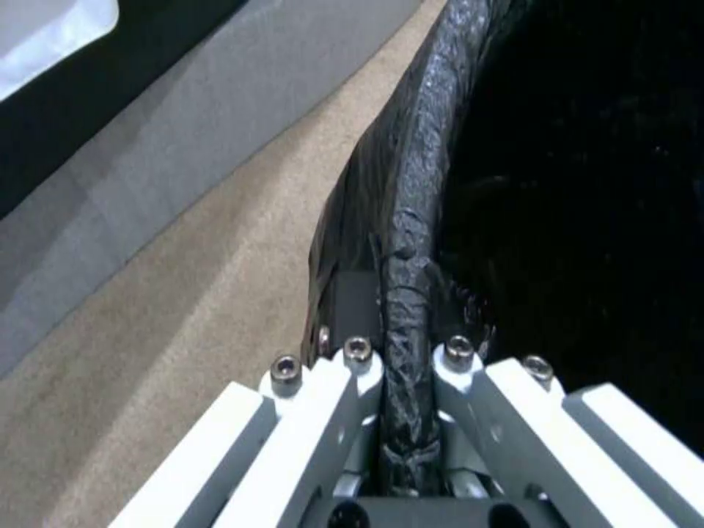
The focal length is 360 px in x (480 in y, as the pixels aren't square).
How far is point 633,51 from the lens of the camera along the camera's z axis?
18.1cm

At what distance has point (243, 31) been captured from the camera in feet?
1.454

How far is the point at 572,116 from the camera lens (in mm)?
211

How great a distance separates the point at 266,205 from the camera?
0.546m

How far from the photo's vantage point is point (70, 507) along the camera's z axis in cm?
36.4

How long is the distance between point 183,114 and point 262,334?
0.226 meters

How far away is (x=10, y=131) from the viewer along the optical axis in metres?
0.251

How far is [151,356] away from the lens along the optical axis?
43.6cm

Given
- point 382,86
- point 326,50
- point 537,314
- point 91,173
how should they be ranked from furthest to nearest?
point 382,86, point 326,50, point 91,173, point 537,314

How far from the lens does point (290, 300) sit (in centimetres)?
48.3

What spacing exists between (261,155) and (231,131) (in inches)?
3.05

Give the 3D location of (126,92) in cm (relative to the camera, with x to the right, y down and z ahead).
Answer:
(-21.2, -11.9, 33.2)

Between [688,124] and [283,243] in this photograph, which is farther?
[283,243]

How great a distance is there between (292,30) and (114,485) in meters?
0.476

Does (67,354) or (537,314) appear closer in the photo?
(537,314)

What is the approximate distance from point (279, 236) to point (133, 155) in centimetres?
19.8

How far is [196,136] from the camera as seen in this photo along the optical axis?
46.6cm

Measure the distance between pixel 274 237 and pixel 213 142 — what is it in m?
0.129

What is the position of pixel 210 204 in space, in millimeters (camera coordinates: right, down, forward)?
(-213, -65, 537)

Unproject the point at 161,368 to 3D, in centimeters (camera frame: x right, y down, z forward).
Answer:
(-23.1, 9.6, 43.1)

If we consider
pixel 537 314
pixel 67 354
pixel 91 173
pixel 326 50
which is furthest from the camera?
pixel 326 50

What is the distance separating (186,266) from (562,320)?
0.447 m

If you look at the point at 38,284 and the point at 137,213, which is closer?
the point at 38,284
